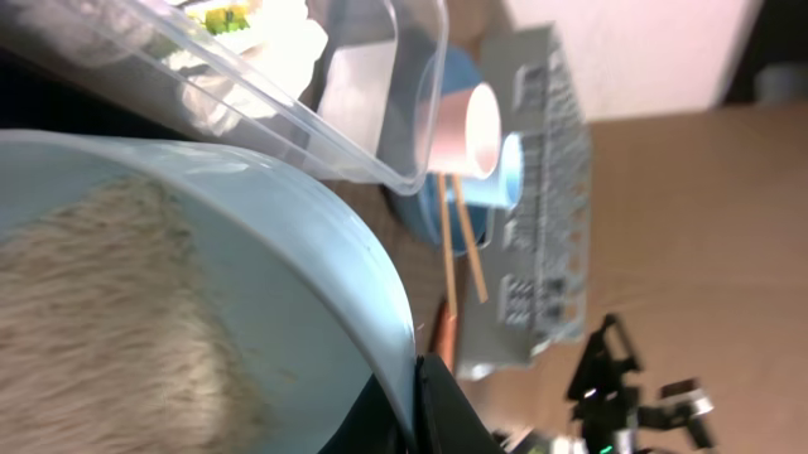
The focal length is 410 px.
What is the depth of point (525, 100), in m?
0.548
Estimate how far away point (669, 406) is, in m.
0.433
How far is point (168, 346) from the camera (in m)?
0.129
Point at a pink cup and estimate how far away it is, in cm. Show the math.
Location: (463, 155)
Edges: (461, 174), (473, 88)
Size in the image = sqrt((473 - 461)^2 + (174 - 88)^2) = 87 px
Physical size ≈ 6.9 cm
Distance from the camera = focal length * physical size / size in the image = 410 * 6.9 / 87 = 32.5 cm
